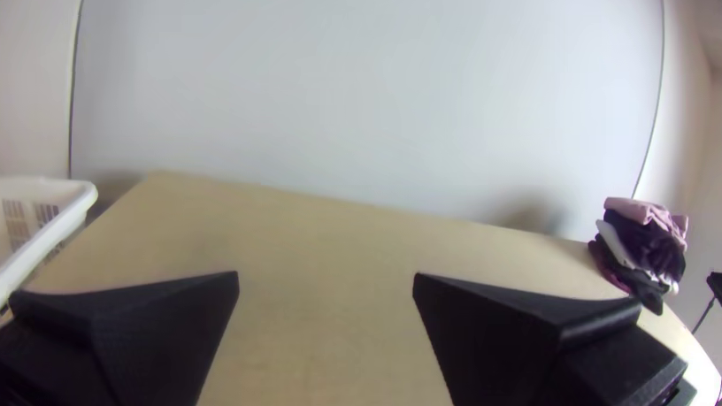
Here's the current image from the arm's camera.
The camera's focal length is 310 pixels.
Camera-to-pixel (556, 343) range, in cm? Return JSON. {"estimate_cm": 4.5}
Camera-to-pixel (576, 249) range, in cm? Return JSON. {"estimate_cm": 63.9}
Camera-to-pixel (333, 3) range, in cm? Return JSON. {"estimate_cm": 49.6}
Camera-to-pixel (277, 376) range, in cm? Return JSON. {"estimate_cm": 20.1}
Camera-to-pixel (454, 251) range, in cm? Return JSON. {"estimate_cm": 47.1}
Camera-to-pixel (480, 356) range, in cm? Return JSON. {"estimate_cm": 6.7}
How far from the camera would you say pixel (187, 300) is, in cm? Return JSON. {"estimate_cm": 6.6}
